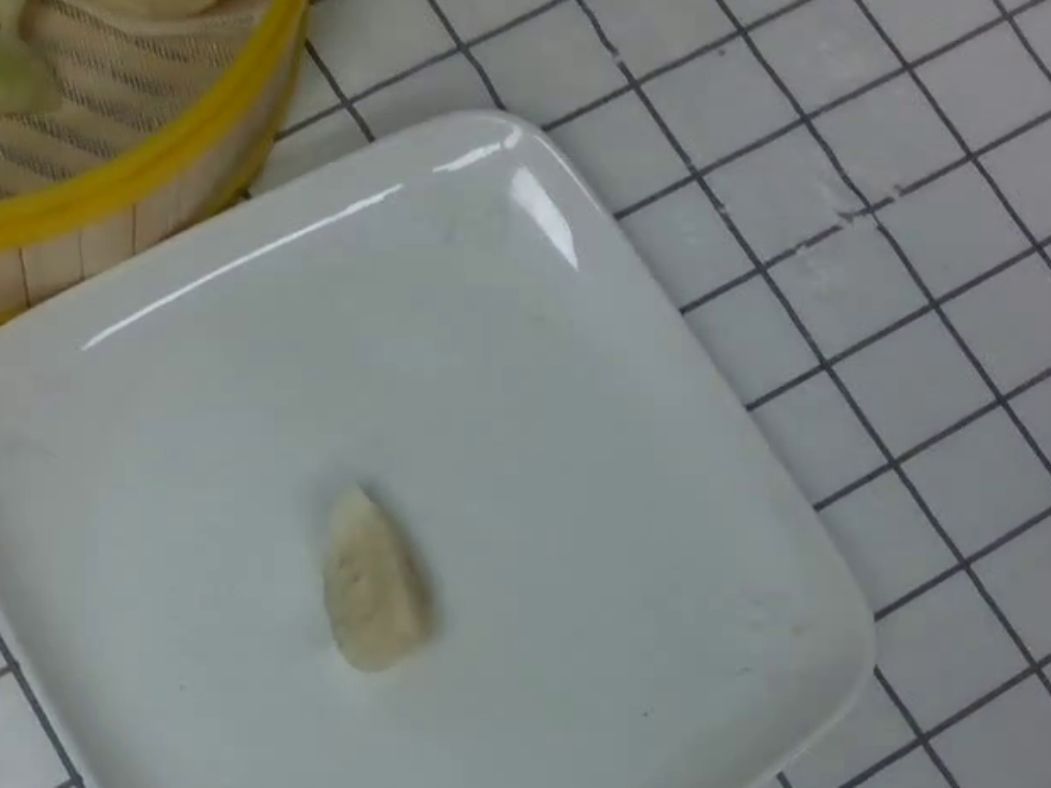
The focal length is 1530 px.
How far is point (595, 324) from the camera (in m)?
0.503
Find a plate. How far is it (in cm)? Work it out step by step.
Position in the image: (404, 334)
Opposite edges: (63, 742), (715, 371)
Size in pixels = √((715 - 63)² + (742 - 371)²) = 750 px
True size ≈ 23.6 cm
Distance from the camera = focal length · true size / size in pixels = 1530 · 23.6 / 750 = 48.1 cm
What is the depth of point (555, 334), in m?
0.503
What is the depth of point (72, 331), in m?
0.469
